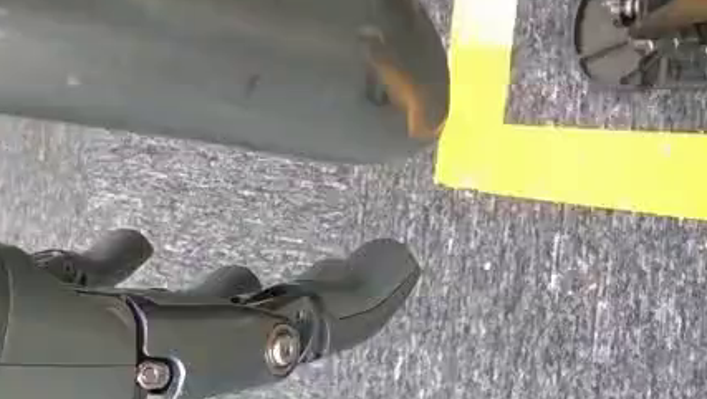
Query: What is the true 3D distance from the surface at (543, 158) to the surface at (699, 182)? Answer in a sentence.
Result: It's about 118 mm.
Query: The surface at (492, 100) is how far from the surface at (492, 272)? Tell me briefly.
Result: Best guess: 155 mm.
Query: Under 200 mm from the camera, the surface at (701, 103)? Yes or no?
Result: no
